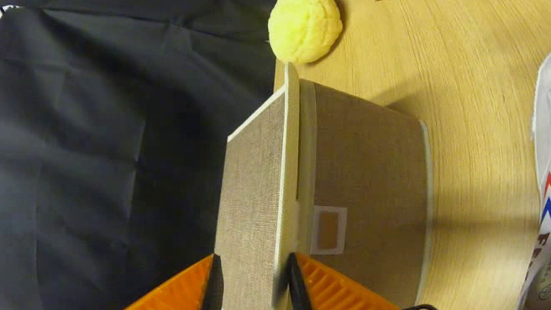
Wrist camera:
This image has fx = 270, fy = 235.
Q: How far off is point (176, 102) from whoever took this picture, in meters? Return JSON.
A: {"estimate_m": 1.016}
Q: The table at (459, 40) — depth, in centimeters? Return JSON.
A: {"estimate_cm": 23.7}
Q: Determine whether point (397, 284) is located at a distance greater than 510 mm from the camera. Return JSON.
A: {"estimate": false}
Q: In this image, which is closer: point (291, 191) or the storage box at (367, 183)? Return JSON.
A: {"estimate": "point (291, 191)"}
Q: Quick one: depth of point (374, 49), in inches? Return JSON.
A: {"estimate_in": 14.8}
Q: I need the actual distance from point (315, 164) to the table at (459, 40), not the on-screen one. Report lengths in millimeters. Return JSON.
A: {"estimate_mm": 245}
